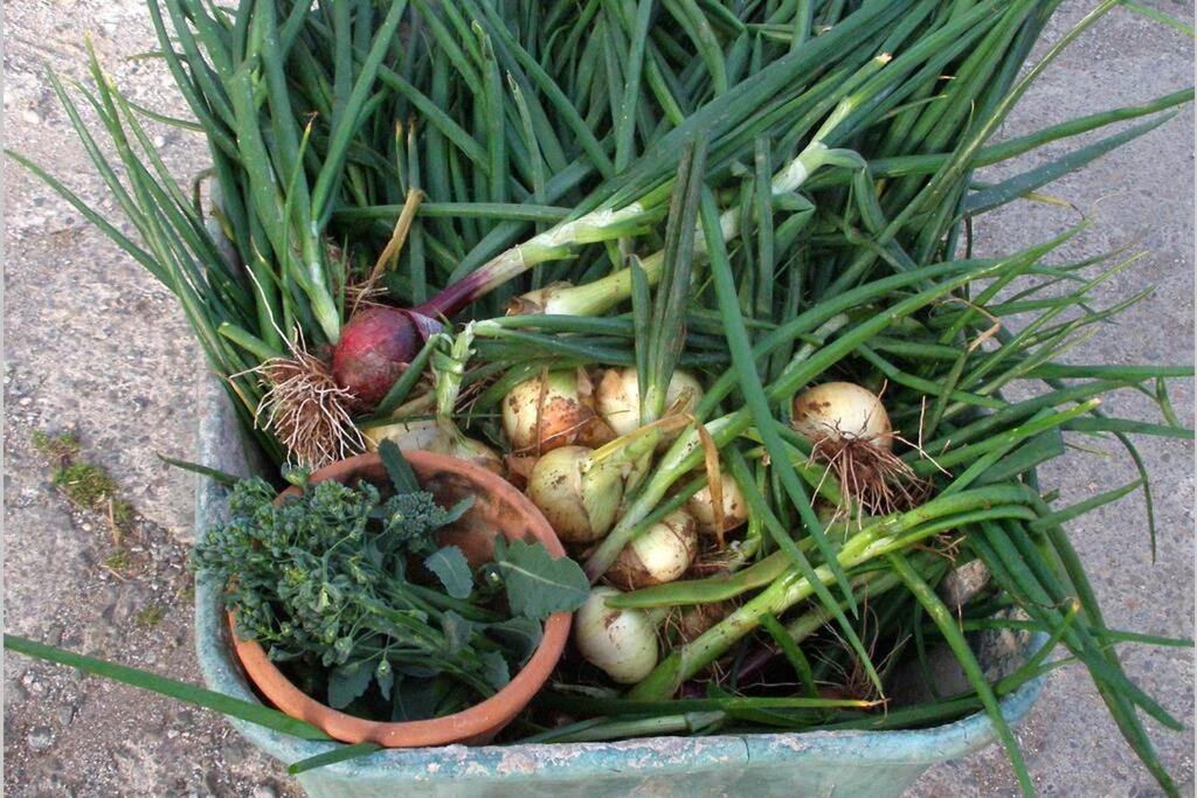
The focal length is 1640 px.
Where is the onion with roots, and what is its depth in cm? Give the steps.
Position in the image: (856, 448)
Edges: (814, 387), (899, 508)
Size in pixels = √((899 − 814)² + (508 − 387)²) = 148 px
True size ≈ 8.7 cm
Depth = focal length × true size ÷ size in pixels = 1640 × 8.7 ÷ 148 = 96.4 cm
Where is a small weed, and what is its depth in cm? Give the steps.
Position in the image: (84, 481)
Edges: (37, 431), (129, 528)
Size in pixels = √((129 − 37)² + (528 − 431)²) = 134 px
True size ≈ 10.2 cm
Depth = focal length × true size ÷ size in pixels = 1640 × 10.2 ÷ 134 = 124.8 cm
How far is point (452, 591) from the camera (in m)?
0.881
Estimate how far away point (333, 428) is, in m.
0.966
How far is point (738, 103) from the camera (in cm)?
100.1
